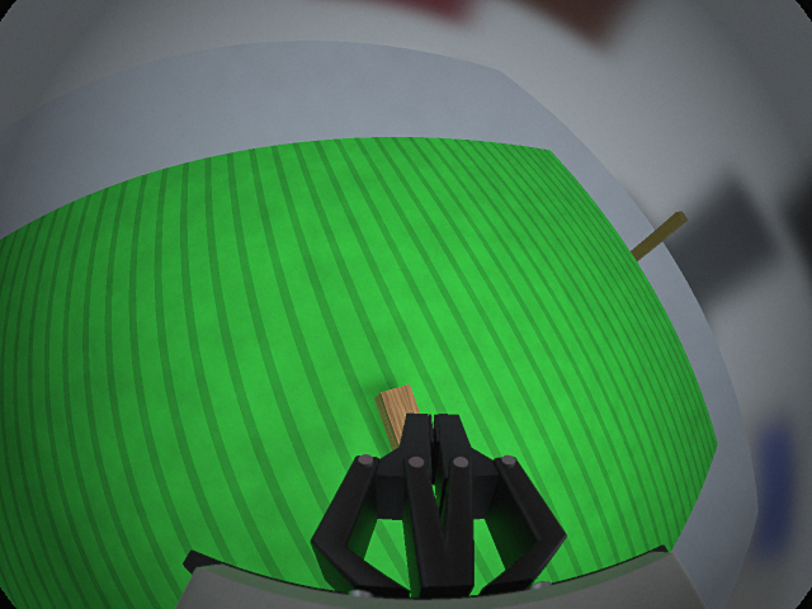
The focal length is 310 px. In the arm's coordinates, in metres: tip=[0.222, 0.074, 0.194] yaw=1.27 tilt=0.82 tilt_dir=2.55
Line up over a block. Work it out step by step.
Block: pixel (396, 411)
Spot straight below the gripper: (351, 449)
Error right in the image ~ 0.042 m
Error up in the image ~ 0.047 m
Image right, in the arm's axes = (cos(yaw), sin(yaw)) = (cos(1.27), sin(1.27)) = (0.296, 0.955)
Image up, in the arm's axes = (-sin(yaw), cos(yaw)) = (-0.955, 0.296)
Move = error right * image right + error up * image up = 0.042 * (0.296, 0.955) + 0.047 * (-0.955, 0.296) = (-0.032, 0.054) m
New position = tip + move = (0.222, 0.074) + (-0.032, 0.054) = (0.190, 0.128) m
Length of the move = sqrt((-0.032)**2 + 0.054**2) = 0.063 m
Lined up already (within 0.02 m)? 0.063 >= 0.02, so no
